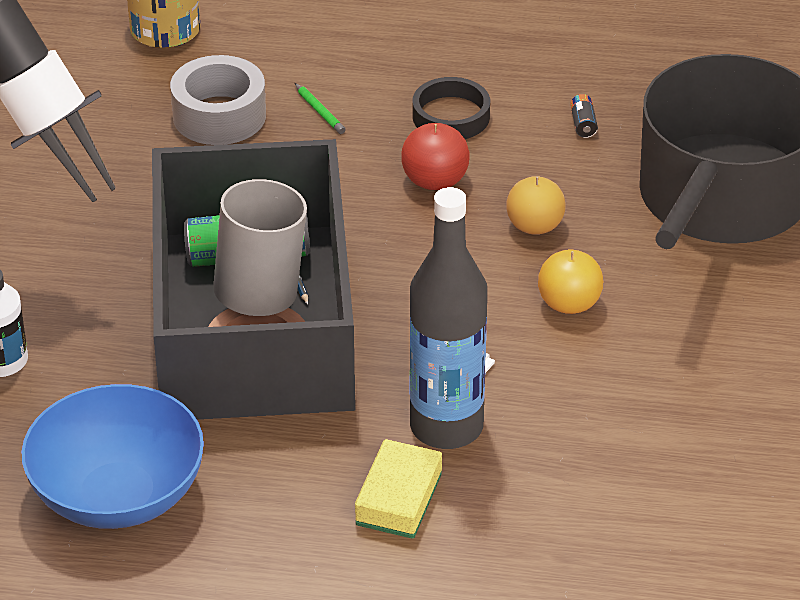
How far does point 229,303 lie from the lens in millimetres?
2611

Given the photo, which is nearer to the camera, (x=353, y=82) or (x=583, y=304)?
(x=583, y=304)

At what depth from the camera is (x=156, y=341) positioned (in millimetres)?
2485

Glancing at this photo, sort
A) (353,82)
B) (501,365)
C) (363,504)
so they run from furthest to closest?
(353,82)
(501,365)
(363,504)

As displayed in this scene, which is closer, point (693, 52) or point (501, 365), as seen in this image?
point (501, 365)

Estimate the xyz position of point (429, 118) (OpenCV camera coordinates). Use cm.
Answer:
(3.4, -21.1, 289.5)

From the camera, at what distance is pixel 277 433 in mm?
2547

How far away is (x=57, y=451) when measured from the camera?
2.50 meters

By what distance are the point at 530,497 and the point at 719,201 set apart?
44.9 cm

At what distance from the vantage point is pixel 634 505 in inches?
97.32

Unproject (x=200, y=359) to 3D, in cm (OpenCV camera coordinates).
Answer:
(-20.1, 6.0, 250.6)

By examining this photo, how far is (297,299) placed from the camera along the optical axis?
8.839 ft

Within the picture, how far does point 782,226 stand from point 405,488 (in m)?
0.60

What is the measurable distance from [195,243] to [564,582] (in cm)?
58.5

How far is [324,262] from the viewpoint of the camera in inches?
107.84

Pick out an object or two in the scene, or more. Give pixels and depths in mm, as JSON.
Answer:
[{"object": "pen", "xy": [320, 109], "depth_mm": 2932}, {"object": "bottle", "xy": [448, 334], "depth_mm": 2423}]

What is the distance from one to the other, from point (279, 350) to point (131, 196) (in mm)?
407

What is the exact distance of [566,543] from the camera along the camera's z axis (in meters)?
2.44
